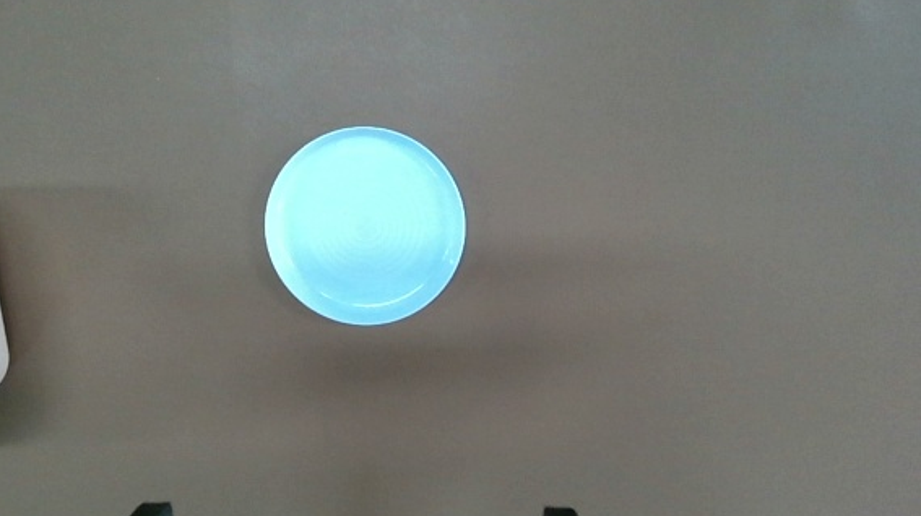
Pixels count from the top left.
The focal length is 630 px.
The light blue plate located at 363,218 lies at roughly 0.59 metres from the camera.
The real-world width of the light blue plate located at 363,218 is close to 0.18 metres.
